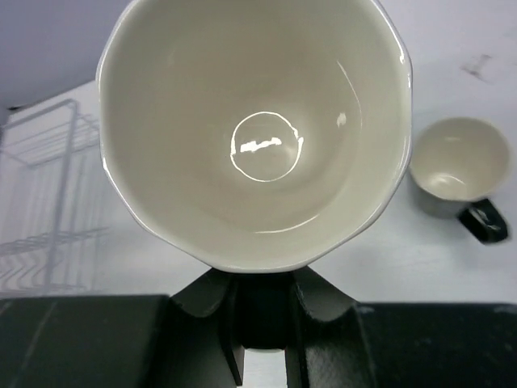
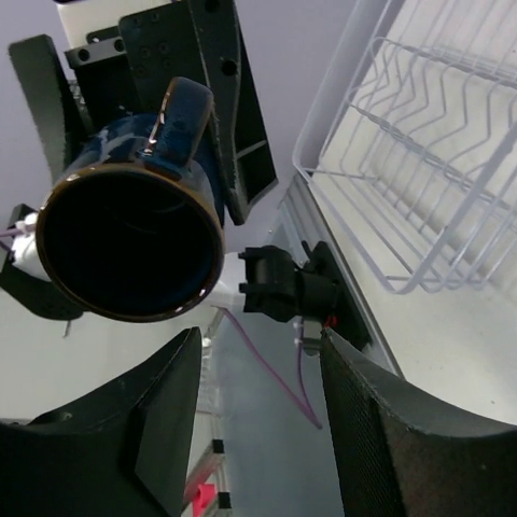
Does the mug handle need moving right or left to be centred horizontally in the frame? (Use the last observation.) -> Right
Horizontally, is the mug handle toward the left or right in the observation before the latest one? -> Right
